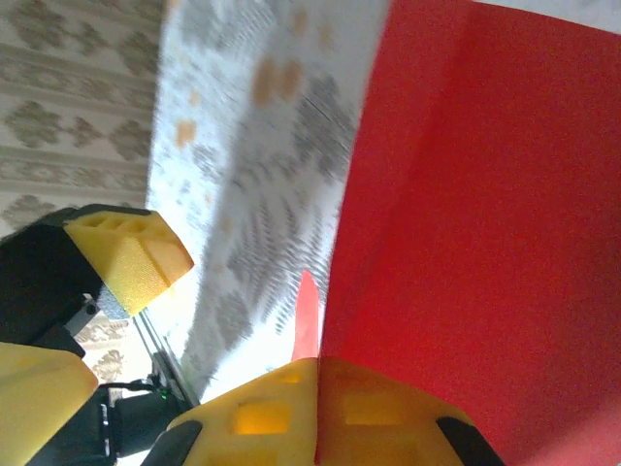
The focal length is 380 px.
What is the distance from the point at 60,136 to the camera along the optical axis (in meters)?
0.590

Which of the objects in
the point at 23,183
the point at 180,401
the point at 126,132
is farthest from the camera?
the point at 126,132

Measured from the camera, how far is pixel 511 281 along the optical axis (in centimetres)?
14.0

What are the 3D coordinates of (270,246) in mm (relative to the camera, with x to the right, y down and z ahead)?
(-32, 10, 286)

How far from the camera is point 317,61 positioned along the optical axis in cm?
24.5

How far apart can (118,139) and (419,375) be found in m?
0.639

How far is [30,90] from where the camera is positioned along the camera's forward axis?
557 mm

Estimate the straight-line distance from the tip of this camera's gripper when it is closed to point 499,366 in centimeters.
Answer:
8.6

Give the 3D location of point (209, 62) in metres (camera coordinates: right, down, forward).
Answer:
(-0.112, -0.183, 0.406)

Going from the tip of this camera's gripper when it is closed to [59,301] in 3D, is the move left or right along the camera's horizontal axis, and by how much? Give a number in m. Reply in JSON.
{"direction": "left", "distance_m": 0.129}

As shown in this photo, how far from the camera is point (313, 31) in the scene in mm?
249

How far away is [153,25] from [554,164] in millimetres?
687

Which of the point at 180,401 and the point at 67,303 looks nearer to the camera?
the point at 67,303

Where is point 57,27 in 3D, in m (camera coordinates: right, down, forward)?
(-0.381, -0.305, 0.558)

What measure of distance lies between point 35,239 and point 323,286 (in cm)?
15.3

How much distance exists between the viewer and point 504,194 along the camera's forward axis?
144mm

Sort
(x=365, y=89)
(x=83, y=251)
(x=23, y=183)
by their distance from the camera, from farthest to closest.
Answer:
1. (x=23, y=183)
2. (x=365, y=89)
3. (x=83, y=251)

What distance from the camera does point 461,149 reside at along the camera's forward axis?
0.522 feet

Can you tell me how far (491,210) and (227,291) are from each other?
25.7 cm

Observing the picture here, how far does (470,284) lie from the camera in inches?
6.05

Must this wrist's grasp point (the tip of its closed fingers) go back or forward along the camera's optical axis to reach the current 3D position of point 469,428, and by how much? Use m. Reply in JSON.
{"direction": "back", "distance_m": 0.033}

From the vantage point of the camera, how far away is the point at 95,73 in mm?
596

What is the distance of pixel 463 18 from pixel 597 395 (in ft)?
0.493

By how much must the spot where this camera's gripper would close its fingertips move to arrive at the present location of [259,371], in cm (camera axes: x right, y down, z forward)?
(-4.3, 7.2, 20.1)

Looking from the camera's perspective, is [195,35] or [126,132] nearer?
[195,35]

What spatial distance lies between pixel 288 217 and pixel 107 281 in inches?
4.75

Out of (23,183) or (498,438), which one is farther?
(23,183)
